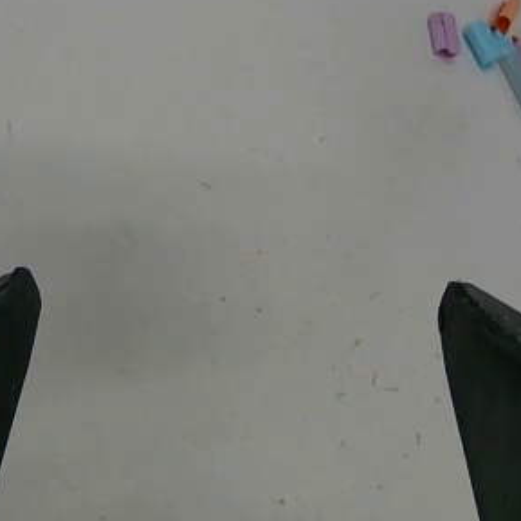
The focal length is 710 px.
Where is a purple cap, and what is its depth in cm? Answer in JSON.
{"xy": [442, 24], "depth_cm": 62.0}
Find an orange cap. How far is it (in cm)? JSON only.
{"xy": [507, 11], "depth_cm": 66.9}
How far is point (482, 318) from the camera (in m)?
0.124
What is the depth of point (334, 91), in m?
0.547
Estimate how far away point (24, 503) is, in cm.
35.3
